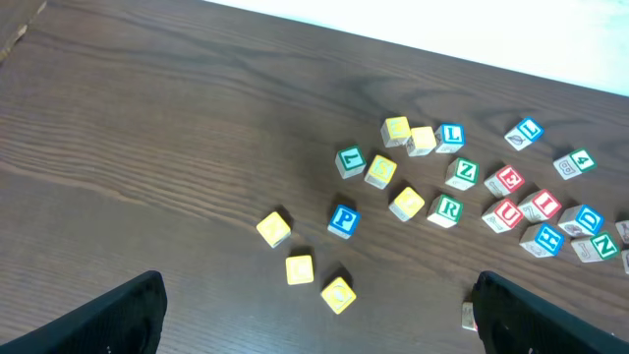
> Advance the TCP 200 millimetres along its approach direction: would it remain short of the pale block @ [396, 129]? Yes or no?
Yes
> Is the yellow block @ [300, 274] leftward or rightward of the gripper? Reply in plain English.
It's left for the yellow block @ [300, 274].
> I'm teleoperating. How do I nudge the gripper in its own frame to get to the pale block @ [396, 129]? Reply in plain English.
The TCP reaches the pale block @ [396, 129] after a tool-frame translation of 109 millimetres right, 61 millimetres down and 352 millimetres forward.
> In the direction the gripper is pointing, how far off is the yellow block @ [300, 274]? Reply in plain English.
It's 211 millimetres.
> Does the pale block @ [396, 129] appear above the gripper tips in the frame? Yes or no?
Yes.
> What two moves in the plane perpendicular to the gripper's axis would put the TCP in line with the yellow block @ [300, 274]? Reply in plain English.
In the end effector's frame, pointing the fingers straight at the yellow block @ [300, 274] calls for a shift of 19 millimetres left and 191 millimetres down.
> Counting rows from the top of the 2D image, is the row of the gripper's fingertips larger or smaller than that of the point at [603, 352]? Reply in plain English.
The row number is smaller for the gripper's fingertips.
